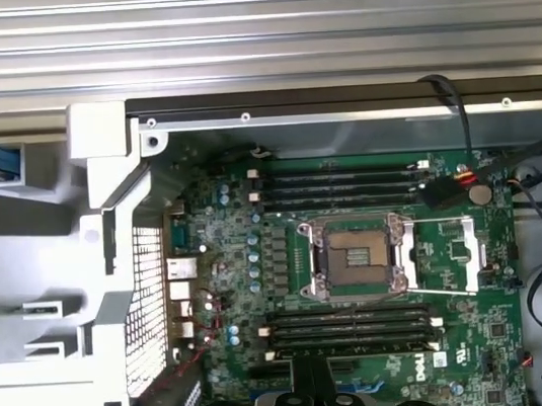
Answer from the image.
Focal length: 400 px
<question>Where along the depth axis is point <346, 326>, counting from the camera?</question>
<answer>13.6 in</answer>
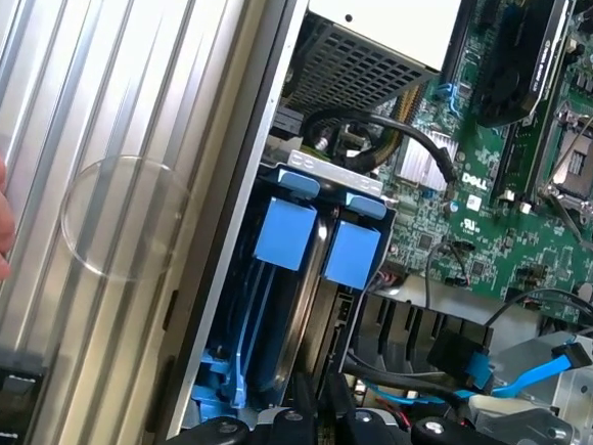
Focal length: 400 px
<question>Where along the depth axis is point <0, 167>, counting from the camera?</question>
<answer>10.1 in</answer>
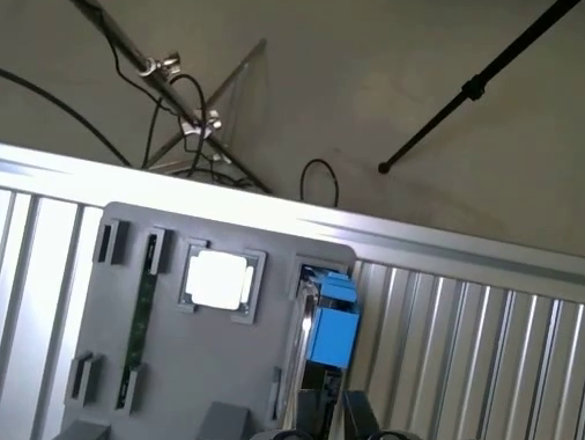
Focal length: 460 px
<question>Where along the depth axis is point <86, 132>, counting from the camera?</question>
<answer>47.8 in</answer>
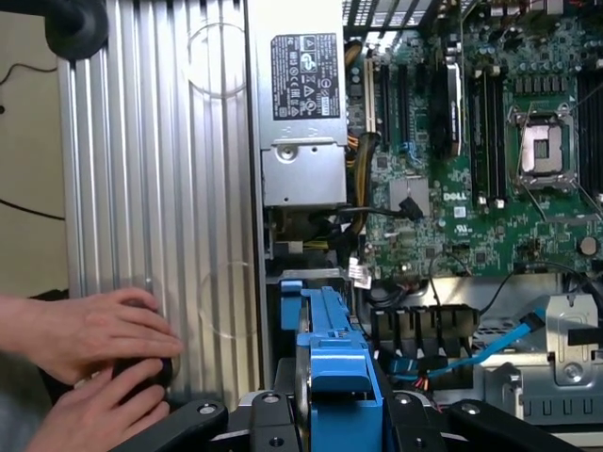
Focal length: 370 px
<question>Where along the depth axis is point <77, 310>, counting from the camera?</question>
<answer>14.9 in</answer>
